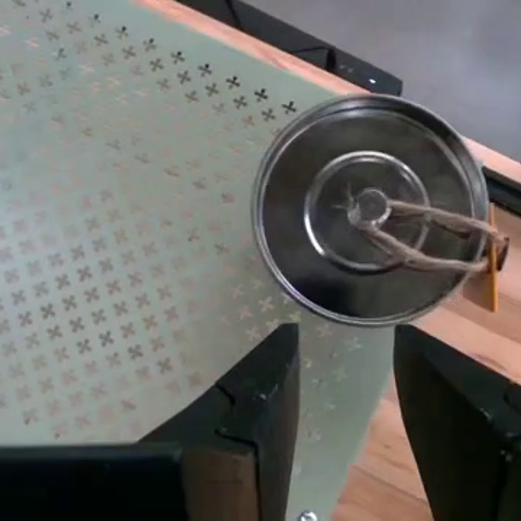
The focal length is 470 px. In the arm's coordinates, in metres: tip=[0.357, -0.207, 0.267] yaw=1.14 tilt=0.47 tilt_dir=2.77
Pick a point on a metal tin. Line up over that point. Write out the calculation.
Metal tin: at (366, 145)
Going straight down, the gripper lands at: (346, 333)
Gap right in the picture: about 0.007 m
Gap up in the picture: about 0.062 m
Picture right, in the arm's axes = (cos(yaw), sin(yaw)) = (cos(1.14), sin(1.14)) = (0.418, 0.909)
Picture up, in the arm's axes = (-sin(yaw), cos(yaw)) = (-0.909, 0.418)
Move = gap right * picture right + gap up * picture up = 0.007 * (0.418, 0.909) + 0.062 * (-0.909, 0.418) = (-0.053, 0.032) m
Target = tip + move = (0.357, -0.207) + (-0.053, 0.032) = (0.304, -0.175) m
Distance to move = sqrt((-0.053)^2 + 0.032^2) = 0.062 m
Lined up to begin with (within 0.02 m)? 0.062 >= 0.02, so no
